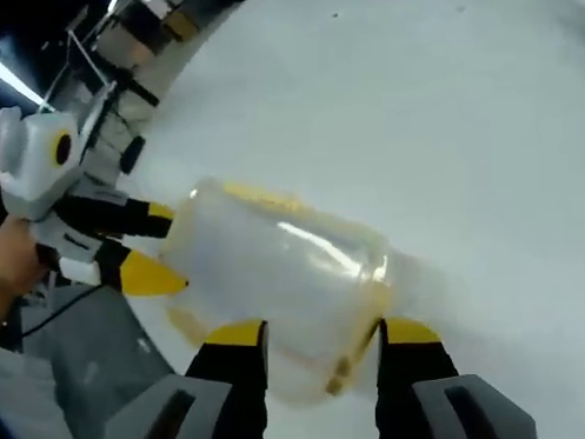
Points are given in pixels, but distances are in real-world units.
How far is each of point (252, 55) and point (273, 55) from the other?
6.9cm

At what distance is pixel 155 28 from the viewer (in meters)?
3.142

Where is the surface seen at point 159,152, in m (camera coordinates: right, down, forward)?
(-0.282, -0.134, 0.456)

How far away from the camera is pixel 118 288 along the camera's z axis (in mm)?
138

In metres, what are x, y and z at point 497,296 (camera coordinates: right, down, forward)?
(0.141, 0.058, 0.126)

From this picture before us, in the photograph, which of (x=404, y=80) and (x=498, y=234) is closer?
(x=498, y=234)

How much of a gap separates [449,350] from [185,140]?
1.533 feet

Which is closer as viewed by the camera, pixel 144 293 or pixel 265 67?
pixel 144 293

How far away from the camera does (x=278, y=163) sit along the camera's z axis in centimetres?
26.6

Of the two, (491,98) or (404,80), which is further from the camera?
(404,80)

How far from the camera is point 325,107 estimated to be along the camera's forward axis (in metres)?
0.257

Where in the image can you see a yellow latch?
(344, 366)

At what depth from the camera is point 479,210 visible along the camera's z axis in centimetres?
14.9

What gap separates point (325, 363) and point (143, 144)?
2.006 ft

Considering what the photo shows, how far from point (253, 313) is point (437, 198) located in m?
0.186

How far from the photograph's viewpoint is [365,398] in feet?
0.499

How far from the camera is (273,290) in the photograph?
8.38 inches

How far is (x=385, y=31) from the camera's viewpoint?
0.823 ft
